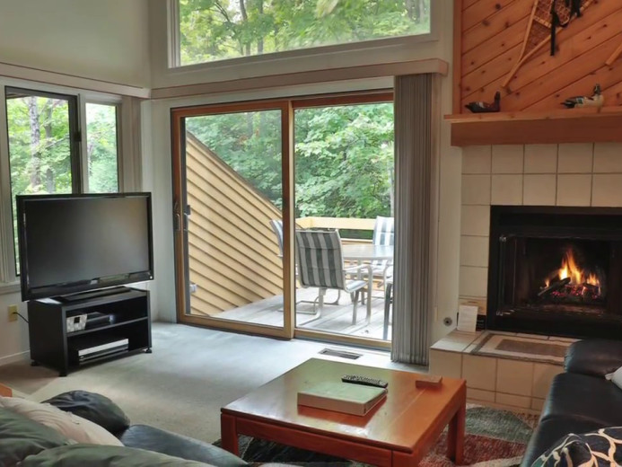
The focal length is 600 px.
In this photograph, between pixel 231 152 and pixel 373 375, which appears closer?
pixel 373 375

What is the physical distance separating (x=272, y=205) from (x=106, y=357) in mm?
1674

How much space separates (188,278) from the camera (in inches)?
205

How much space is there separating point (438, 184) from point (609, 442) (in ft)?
9.72

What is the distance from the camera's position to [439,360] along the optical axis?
3422mm

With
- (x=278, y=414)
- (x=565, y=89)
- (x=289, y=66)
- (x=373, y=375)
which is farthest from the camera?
(x=289, y=66)

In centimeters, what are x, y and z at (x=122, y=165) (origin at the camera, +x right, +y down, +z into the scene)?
(-155, -56, 490)

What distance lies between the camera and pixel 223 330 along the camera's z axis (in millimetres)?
4985

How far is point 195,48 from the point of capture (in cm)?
500

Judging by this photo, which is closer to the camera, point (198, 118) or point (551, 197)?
point (551, 197)

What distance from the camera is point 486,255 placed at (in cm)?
384

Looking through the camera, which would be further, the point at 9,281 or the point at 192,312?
the point at 192,312

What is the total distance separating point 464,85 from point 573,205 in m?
1.00

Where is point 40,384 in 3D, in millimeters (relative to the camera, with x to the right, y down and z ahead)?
(-1669, 934, 3660)

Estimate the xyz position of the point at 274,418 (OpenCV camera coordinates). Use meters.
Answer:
(-0.13, 0.65, 2.13)

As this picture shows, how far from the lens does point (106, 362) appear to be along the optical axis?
4.13 m

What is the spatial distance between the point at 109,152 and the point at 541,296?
11.3 ft

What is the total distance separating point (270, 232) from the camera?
4.78 meters

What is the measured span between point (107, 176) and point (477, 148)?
9.53 feet

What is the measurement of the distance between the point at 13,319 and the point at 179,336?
1.24 metres

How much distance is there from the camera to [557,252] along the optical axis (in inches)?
149

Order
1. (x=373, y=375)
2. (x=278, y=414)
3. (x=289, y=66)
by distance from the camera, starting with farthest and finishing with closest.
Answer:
(x=289, y=66)
(x=373, y=375)
(x=278, y=414)

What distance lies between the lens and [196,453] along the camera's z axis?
5.99 feet
